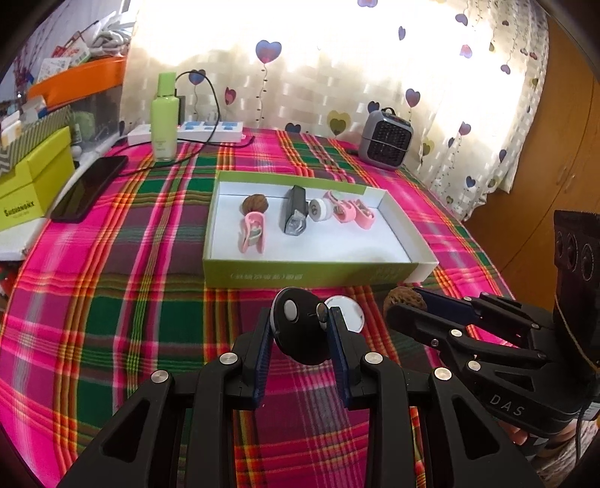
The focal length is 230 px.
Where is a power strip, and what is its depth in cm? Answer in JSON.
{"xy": [194, 131], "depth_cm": 37.5}
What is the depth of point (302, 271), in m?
0.19
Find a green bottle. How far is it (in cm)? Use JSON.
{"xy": [165, 106], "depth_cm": 25.4}
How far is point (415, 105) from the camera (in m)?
0.55
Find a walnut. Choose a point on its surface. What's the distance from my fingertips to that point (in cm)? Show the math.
Where the fingertips would meet: pixel (299, 315), depth ≈ 13.1 cm
Walnut: pixel (257, 202), depth ≈ 24.5 cm
Forward = object depth − fingertip depth = 24.5 − 13.1 = 11.4 cm
Right of the fingertips ≈ -4.6 cm
Down from the fingertips ≈ -9.2 cm
Distance = √(forward² + right² + down²) = √(11.4² + (-4.6)² + (-9.2)²) = 15.4 cm
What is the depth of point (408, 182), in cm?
49.0
